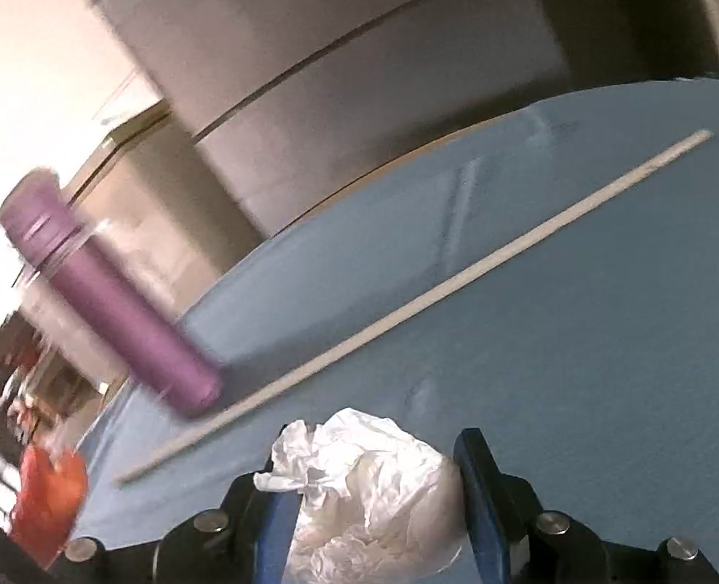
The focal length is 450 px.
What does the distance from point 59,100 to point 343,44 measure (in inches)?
68.06

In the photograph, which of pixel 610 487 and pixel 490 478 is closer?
pixel 490 478

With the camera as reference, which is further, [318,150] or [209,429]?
[318,150]

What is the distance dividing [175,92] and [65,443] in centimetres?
266.2

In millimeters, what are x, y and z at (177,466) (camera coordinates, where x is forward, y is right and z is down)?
(313, -145, 136)

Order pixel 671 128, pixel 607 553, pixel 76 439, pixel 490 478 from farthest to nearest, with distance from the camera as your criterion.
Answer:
pixel 76 439 > pixel 671 128 > pixel 490 478 > pixel 607 553

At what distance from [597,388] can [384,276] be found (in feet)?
0.662

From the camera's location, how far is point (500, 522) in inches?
2.86

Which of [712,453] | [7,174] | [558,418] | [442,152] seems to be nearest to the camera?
[712,453]

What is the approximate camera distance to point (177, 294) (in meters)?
1.068

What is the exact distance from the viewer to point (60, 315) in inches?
51.49

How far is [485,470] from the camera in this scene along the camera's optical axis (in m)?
0.091

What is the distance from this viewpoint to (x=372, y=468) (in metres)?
0.102

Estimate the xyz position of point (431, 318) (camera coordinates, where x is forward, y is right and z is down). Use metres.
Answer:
(0.284, 0.046, 0.017)

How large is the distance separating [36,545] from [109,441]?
13.62 inches

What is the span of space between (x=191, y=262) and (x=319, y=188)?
1.417 feet

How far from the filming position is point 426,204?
41.2 centimetres

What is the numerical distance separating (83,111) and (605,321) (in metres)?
2.035

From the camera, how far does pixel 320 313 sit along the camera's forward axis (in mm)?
366

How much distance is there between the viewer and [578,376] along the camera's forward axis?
191 millimetres

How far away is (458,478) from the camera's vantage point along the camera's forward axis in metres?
0.100

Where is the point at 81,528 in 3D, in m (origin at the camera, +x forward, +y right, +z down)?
(0.319, -0.267, 0.218)

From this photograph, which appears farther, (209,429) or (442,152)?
(442,152)
